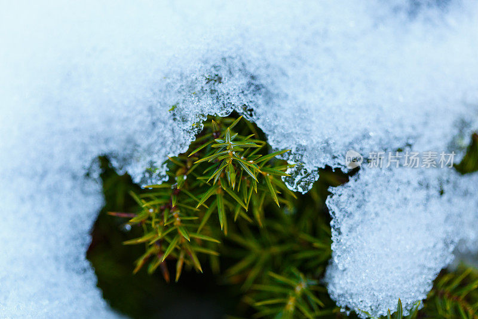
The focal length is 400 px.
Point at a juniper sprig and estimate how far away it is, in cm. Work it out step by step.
Position in the image: (205, 196)
Edge pixels: (135, 267), (264, 143)
Apparent size = sqrt((264 - 135)**2 + (267 - 143)**2) = 179 px
Physical size ~ 5.5 cm
Distance from the camera = focal length * physical size / apparent size = 400 * 5.5 / 179 = 12.3 cm
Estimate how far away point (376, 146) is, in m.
0.129
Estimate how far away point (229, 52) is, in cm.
12.6
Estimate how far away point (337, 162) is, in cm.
12.7
